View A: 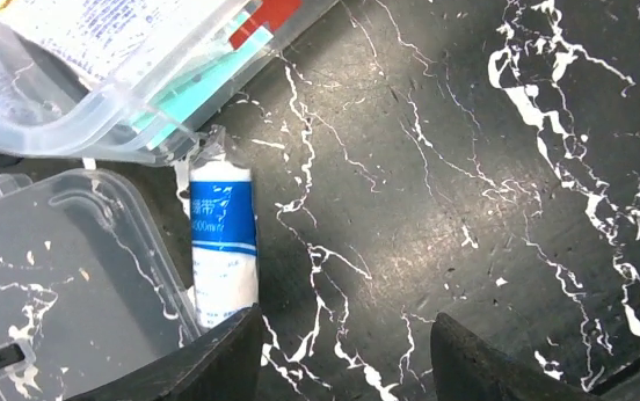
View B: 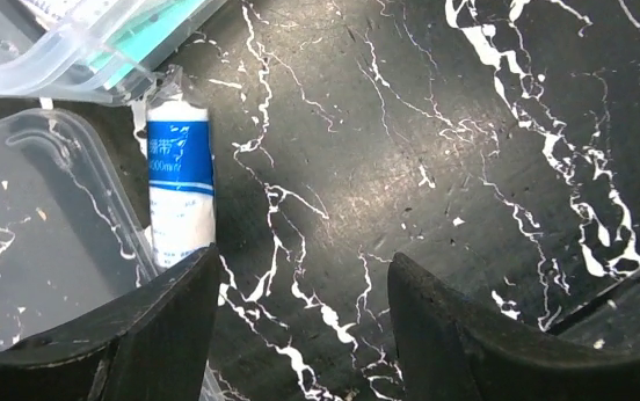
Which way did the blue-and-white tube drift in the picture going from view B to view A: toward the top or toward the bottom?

Toward the bottom

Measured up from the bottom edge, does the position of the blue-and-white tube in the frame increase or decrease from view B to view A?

Decrease

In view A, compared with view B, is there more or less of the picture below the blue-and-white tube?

Less

